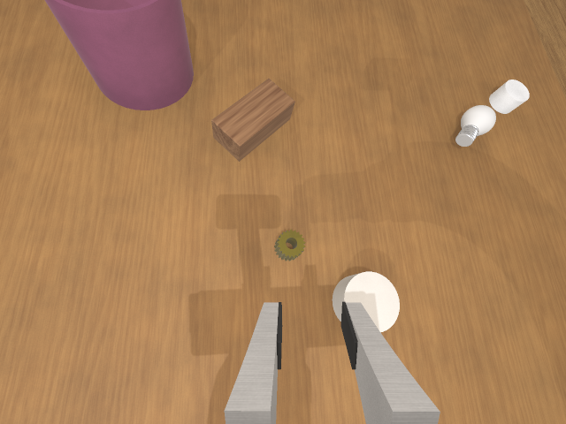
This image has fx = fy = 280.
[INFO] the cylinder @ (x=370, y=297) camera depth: 21.9 centimetres
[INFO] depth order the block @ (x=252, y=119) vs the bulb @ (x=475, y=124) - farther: The bulb
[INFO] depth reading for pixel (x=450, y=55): 36.4 centimetres
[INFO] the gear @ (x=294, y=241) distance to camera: 23.9 centimetres
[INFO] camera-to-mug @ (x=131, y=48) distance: 20.6 centimetres
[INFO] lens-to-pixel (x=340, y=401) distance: 21.8 centimetres
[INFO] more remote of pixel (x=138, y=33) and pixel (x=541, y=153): Pixel (x=541, y=153)
